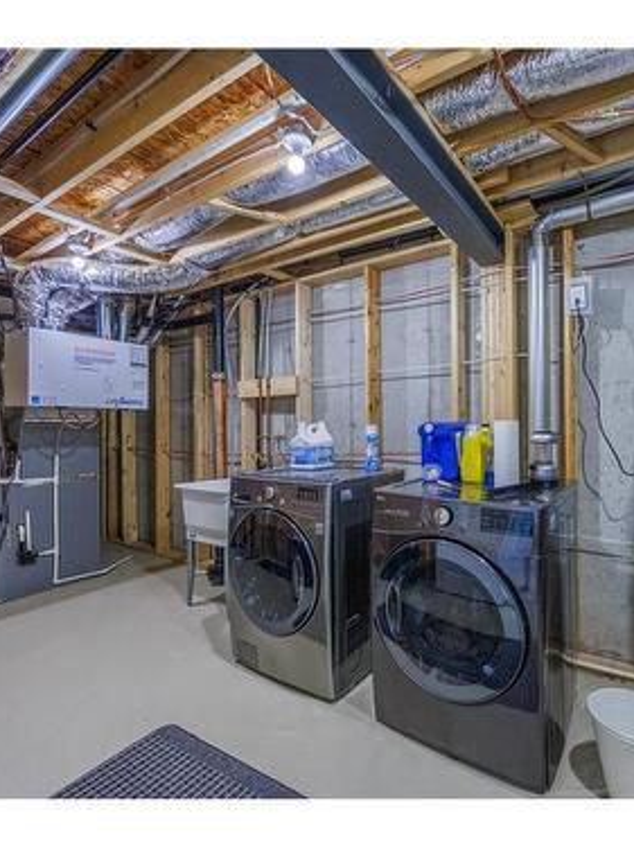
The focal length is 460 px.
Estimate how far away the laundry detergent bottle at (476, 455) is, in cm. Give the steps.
Edge pixels: (479, 424), (471, 486)
True size ≈ 27.5 cm
Size in pixels = √((479 − 471)² + (486 − 424)²) = 63 px
Distance from the camera = focal length × true size / size in pixels = 460 × 27.5 / 63 = 200.8 cm
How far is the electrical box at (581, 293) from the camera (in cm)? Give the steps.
Edge pixels: (580, 275), (579, 316)
True size ≈ 20.1 cm
Size in pixels = √((580 − 579)² + (316 − 275)²) = 41 px
Distance from the camera = focal length × true size / size in pixels = 460 × 20.1 / 41 = 225.5 cm
